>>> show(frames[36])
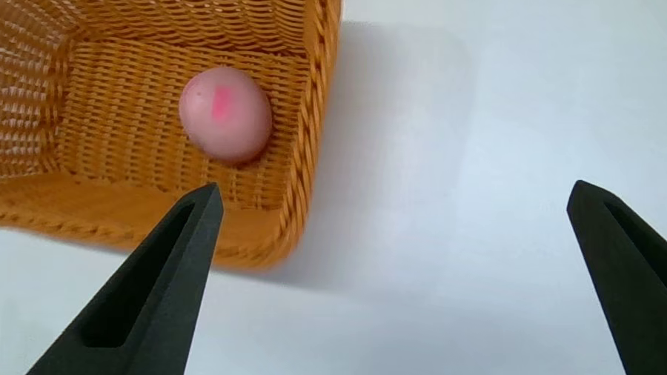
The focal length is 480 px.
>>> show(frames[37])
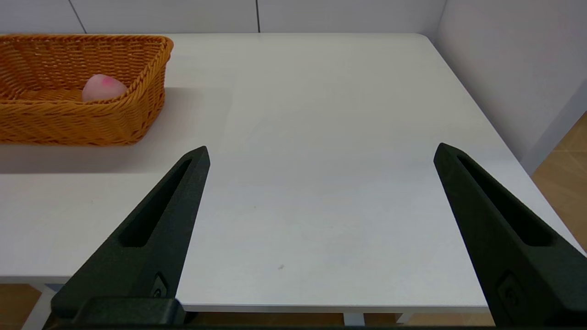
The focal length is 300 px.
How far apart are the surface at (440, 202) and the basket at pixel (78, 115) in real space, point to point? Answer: 412 mm.
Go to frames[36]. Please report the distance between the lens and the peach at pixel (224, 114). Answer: 341 mm.
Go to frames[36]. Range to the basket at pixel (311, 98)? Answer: 306 mm.
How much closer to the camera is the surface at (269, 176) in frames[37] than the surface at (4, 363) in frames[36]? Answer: 74 mm.
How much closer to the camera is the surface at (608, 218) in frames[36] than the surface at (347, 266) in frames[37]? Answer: 164 mm.
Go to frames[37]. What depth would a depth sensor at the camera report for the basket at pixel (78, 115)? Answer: 329 mm.
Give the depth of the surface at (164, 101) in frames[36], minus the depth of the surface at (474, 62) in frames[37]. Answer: -101 mm.
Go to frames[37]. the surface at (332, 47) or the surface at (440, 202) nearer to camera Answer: The surface at (440, 202).
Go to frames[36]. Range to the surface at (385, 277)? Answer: 352 mm.
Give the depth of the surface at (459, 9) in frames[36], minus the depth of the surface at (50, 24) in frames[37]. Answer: -301 mm.
